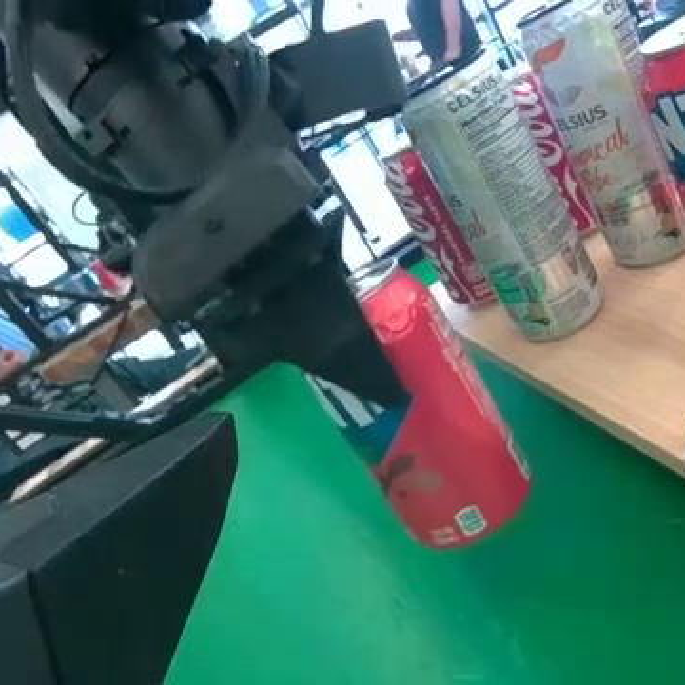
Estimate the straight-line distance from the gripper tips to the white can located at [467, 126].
Estimated at 0.224 m.
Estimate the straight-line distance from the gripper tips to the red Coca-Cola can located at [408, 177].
Estimated at 0.314 m.
